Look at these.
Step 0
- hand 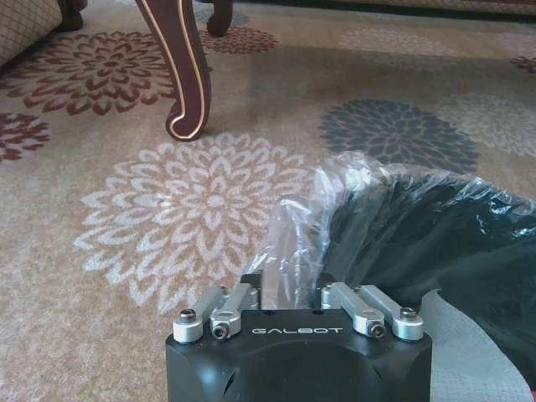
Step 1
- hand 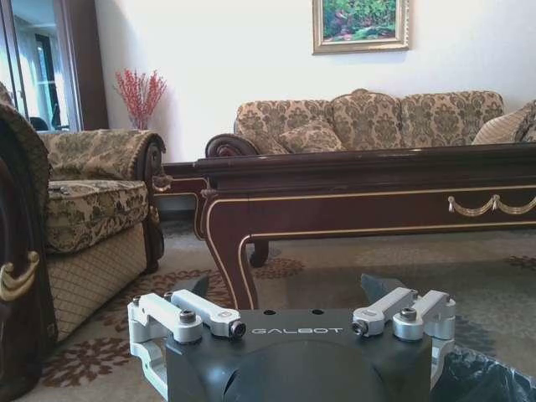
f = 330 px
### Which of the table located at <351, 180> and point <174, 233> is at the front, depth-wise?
Pretty sure it's the table located at <351, 180>.

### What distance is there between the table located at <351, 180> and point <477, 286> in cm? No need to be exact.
Around 78 cm, point to point.

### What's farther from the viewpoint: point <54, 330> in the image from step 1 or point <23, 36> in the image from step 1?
Point <23, 36> in the image from step 1 is the farther one.

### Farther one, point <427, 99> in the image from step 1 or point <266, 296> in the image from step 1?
It would be point <427, 99> in the image from step 1.

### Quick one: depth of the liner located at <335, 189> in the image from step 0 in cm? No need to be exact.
Looks like 22 cm.

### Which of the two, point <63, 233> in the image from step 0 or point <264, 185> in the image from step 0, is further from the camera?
Looks like point <264, 185> in the image from step 0.

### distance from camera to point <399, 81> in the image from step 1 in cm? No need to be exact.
It's roughly 280 cm from the lens.

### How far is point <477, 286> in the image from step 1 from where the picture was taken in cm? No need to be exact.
I'd say 122 cm.

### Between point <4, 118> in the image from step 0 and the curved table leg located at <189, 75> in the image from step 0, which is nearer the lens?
That would be the curved table leg located at <189, 75> in the image from step 0.

